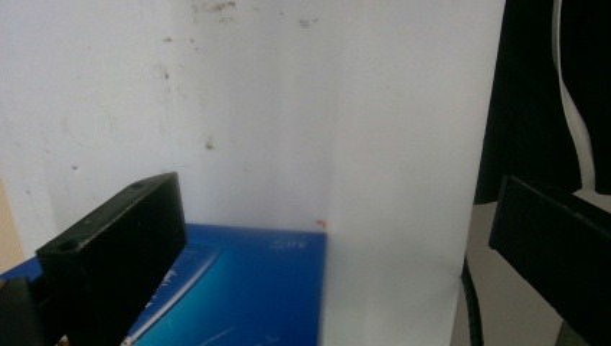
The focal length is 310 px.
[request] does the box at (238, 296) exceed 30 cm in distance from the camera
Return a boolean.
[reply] False
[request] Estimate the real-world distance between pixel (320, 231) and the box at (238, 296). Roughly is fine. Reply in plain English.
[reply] My estimate is 12 cm.
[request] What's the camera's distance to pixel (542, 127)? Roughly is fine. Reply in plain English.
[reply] Estimated at 34 cm.
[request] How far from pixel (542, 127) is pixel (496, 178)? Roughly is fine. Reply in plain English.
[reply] Close to 7 cm.
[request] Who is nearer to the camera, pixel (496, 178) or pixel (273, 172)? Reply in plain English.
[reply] Pretty sure it's pixel (273, 172).
